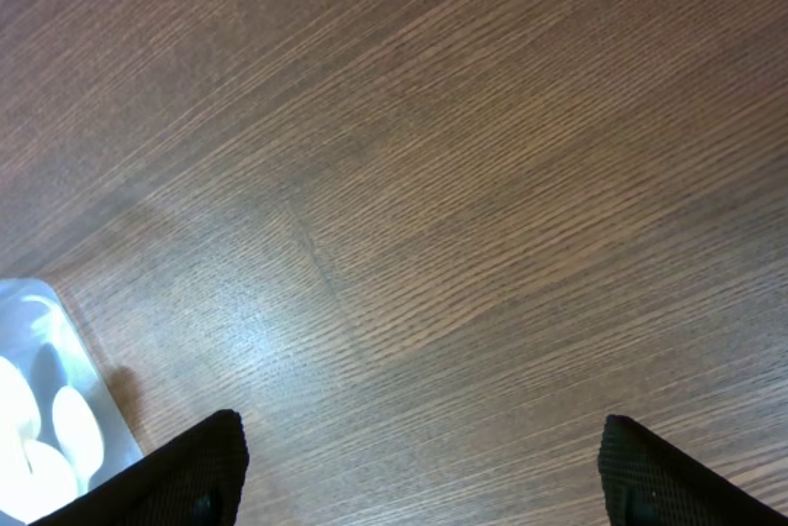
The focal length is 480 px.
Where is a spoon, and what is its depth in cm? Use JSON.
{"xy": [73, 418], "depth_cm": 27.6}
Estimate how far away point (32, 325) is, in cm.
29.4
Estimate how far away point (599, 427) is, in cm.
22.8
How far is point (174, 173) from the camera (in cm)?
26.4
